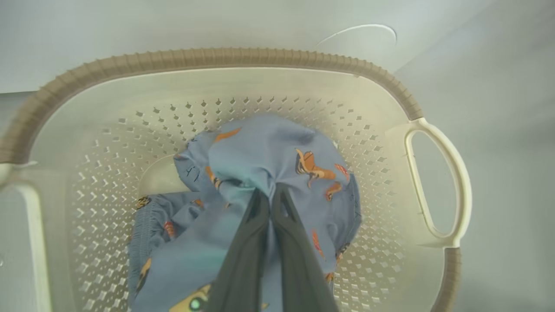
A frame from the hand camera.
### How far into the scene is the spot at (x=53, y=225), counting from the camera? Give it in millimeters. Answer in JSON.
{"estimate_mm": 126}

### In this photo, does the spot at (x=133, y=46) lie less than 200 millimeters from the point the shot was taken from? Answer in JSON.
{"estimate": true}

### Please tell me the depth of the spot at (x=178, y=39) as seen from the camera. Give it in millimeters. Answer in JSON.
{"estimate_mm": 157}

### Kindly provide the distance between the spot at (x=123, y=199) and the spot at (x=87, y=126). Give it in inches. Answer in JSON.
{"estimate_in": 3.0}

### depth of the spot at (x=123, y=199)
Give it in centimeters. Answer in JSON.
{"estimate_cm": 18.4}

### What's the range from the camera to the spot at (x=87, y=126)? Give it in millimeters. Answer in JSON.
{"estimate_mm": 134}

